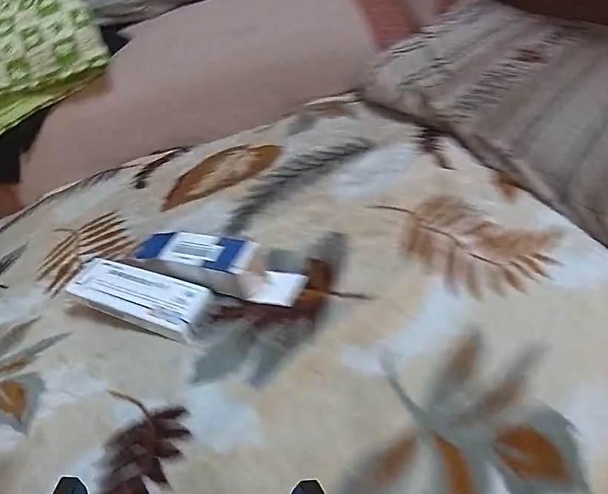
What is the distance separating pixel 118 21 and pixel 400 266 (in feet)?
1.99

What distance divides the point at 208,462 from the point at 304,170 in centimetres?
35.1

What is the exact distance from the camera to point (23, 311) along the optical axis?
0.38m

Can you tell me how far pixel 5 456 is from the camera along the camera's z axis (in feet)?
0.80

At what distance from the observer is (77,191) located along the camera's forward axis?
59.3 centimetres

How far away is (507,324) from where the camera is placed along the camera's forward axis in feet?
0.97

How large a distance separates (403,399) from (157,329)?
0.614ft

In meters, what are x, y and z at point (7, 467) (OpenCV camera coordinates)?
(-0.201, 0.145, 0.237)

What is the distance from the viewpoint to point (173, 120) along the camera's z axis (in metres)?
0.66

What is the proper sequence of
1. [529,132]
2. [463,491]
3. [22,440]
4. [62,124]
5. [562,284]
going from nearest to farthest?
[463,491] → [22,440] → [562,284] → [529,132] → [62,124]

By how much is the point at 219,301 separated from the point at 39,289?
0.654 ft

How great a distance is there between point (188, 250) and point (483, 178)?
1.015 feet

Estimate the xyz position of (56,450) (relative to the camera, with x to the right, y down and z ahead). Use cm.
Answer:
(-16.4, 13.2, 25.0)

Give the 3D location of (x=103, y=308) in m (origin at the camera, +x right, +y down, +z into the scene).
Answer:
(-0.158, 0.045, 0.335)

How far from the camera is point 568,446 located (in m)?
0.21

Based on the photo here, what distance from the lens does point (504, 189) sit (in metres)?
0.44

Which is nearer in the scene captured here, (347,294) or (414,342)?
(414,342)

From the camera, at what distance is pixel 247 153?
0.59 m

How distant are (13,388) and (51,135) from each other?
0.45 metres

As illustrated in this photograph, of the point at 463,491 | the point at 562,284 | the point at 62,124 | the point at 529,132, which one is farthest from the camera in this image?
the point at 62,124

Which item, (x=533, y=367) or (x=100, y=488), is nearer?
(x=100, y=488)

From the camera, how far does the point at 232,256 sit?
349 millimetres

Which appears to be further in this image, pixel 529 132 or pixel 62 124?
pixel 62 124
